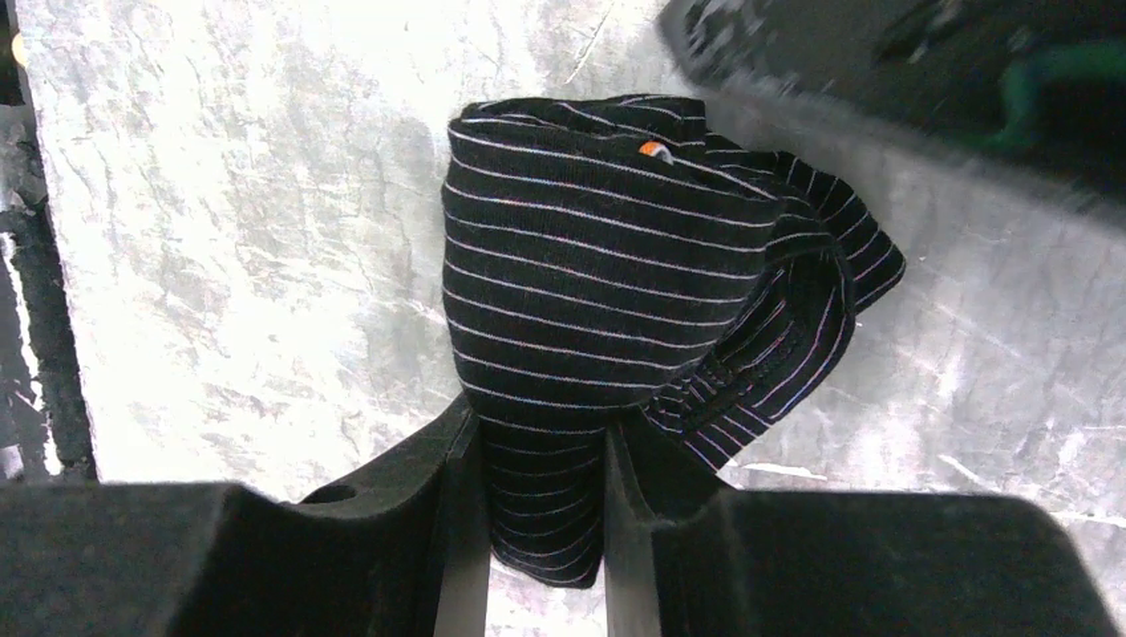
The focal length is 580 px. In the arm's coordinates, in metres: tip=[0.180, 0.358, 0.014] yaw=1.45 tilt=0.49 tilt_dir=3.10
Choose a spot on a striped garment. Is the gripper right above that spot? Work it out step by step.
Striped garment: at (669, 264)
Where the gripper would land: (551, 388)
Error right in the picture ≈ 0.024 m
Error up in the picture ≈ 0.043 m
Picture right, in the arm's axes = (cos(yaw), sin(yaw)) = (cos(1.45), sin(1.45)) = (0.121, 0.993)
Picture up, in the arm's axes = (-sin(yaw), cos(yaw)) = (-0.993, 0.121)
Move = error right × picture right + error up × picture up = 0.024 × (0.121, 0.993) + 0.043 × (-0.993, 0.121) = (-0.040, 0.029) m
Target = tip + move = (0.180, 0.358) + (-0.040, 0.029) = (0.140, 0.387) m
Length of the move = √((-0.040)² + 0.029²) = 0.049 m
Lined up (within 0.02 m)? 0.049 ≥ 0.02, so no
